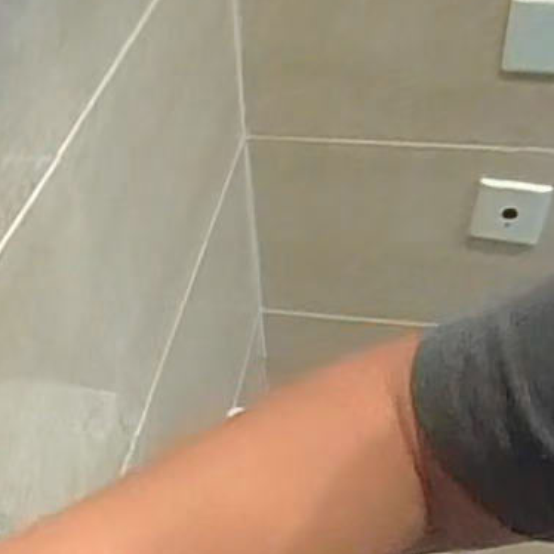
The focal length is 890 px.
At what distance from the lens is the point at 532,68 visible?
0.98m

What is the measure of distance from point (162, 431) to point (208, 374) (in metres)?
0.11

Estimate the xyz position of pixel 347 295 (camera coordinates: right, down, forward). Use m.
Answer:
(0.097, 0.025, 1.242)

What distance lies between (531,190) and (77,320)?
1.844 ft

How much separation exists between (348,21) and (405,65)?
82 millimetres

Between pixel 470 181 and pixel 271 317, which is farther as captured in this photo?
pixel 271 317

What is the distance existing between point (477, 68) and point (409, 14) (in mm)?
98

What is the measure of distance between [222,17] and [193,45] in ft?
0.21

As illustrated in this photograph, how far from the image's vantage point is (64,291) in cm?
82.0

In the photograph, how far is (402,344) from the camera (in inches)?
15.58

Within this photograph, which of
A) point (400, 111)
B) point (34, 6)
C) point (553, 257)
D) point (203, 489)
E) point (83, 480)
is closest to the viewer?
point (203, 489)

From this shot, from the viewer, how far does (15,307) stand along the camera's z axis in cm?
80.1

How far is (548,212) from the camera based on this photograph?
3.587 ft

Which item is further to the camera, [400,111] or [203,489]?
[400,111]

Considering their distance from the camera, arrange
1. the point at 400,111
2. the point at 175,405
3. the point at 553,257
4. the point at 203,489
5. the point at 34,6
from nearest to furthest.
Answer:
1. the point at 203,489
2. the point at 34,6
3. the point at 400,111
4. the point at 553,257
5. the point at 175,405

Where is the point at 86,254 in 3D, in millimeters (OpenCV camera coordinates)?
(-174, -21, 807)

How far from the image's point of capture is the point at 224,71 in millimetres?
973

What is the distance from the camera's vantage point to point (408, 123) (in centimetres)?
104.3

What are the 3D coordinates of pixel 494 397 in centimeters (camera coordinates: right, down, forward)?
(7.9, 4.4, 33.4)

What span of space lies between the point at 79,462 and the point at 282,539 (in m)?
0.61

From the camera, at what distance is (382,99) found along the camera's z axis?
1030 millimetres

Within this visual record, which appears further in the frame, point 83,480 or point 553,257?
point 553,257

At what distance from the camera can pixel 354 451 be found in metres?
0.35
